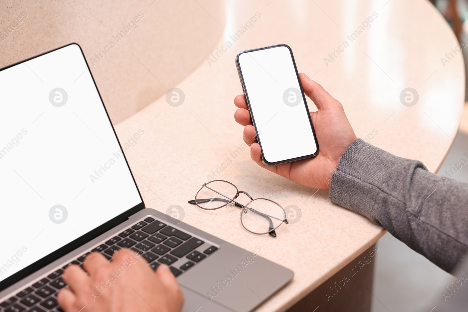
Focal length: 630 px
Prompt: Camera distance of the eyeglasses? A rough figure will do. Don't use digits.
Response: Seventy-six centimetres

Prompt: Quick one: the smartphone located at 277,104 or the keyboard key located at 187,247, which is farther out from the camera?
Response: The smartphone

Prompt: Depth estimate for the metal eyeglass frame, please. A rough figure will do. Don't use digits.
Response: Seventy-seven centimetres

